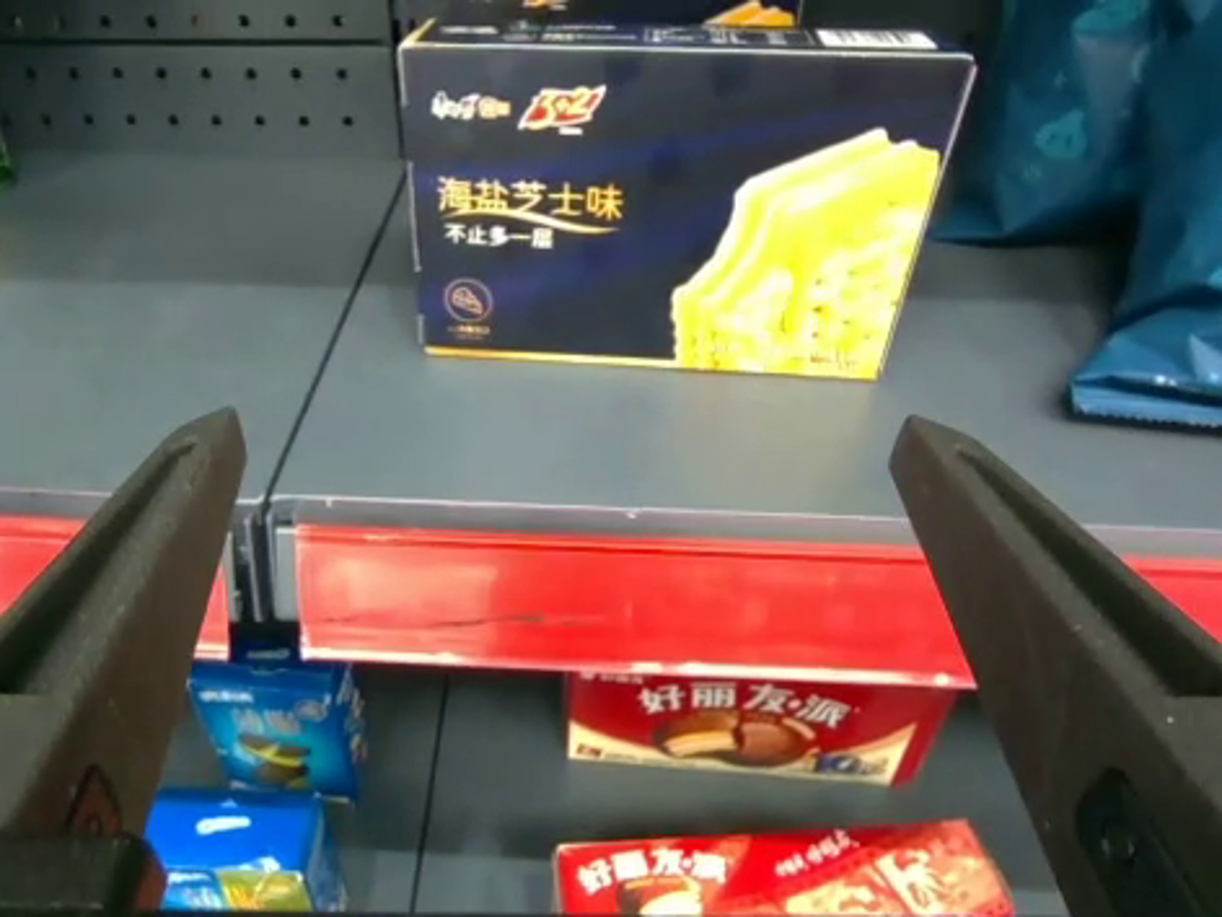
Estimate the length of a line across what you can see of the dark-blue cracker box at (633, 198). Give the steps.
Physical size ≈ 16.6 cm
Edges: (409, 192), (929, 206)
Size in pixels = sqrt((929 - 409)^2 + (206 - 192)^2) = 520 px
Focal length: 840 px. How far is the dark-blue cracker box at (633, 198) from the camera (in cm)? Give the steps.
Depth = focal length * physical size / size in pixels = 840 * 16.6 / 520 = 26.8 cm
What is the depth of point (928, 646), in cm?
24.4
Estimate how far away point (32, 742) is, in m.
0.070
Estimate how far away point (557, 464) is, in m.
0.263
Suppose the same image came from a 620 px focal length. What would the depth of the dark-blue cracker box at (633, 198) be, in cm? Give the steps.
Depth = focal length * physical size / size in pixels = 620 * 16.6 / 520 = 19.8 cm
